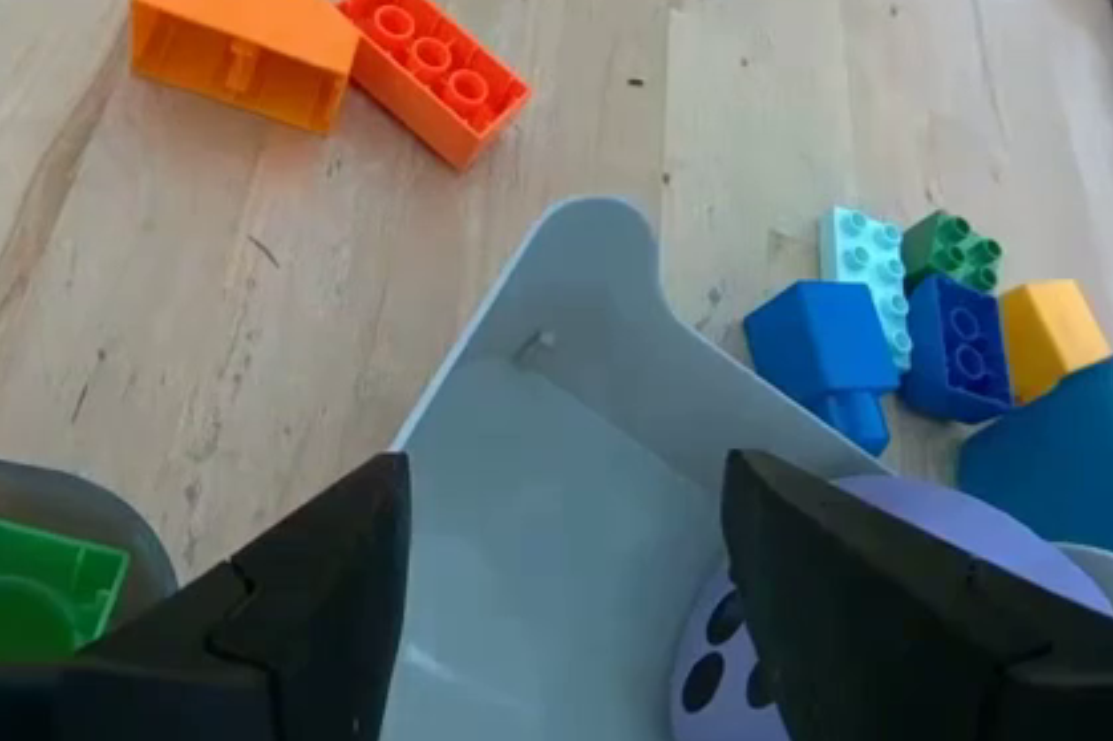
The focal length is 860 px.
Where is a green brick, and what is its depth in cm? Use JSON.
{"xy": [946, 250], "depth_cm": 33.0}
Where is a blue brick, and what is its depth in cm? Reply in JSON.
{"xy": [811, 330], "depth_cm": 27.7}
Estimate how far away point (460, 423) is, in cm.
25.1
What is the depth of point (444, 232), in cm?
27.8
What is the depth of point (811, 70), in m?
0.38
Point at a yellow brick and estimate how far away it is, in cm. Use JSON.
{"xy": [1053, 335], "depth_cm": 31.8}
